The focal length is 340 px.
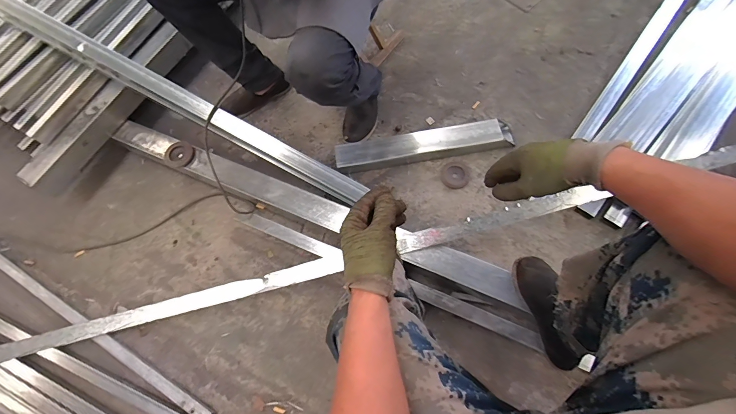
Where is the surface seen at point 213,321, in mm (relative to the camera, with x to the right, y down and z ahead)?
(-428, 316, 943)

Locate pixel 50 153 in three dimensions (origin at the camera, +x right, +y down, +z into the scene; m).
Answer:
(-0.925, -0.156, 0.999)

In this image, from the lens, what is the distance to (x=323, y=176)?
92.3 centimetres

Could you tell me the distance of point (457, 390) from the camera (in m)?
0.450

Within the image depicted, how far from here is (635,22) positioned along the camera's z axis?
46.76 inches

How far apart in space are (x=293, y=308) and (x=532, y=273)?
2.047ft

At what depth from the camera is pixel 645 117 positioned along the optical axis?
99.1 cm

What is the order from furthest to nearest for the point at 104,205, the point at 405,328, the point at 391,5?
the point at 391,5
the point at 104,205
the point at 405,328

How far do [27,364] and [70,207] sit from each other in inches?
18.64

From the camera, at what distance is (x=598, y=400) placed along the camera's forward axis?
456mm

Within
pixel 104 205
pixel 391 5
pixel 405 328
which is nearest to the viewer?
pixel 405 328

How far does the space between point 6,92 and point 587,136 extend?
1.735 m

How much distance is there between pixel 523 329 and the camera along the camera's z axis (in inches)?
32.85

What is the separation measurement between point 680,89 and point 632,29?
13.10 inches

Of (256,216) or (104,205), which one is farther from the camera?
(104,205)

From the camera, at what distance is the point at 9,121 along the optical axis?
1.023 meters

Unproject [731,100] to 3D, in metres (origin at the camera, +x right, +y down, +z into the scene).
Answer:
(1.027, -0.302, 0.963)

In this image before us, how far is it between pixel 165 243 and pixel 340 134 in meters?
0.634

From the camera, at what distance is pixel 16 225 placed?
3.628ft

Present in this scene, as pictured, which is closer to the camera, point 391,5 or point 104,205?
point 104,205

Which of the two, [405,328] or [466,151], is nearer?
[405,328]

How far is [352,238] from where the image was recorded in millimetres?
431

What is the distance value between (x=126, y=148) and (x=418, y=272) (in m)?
1.057
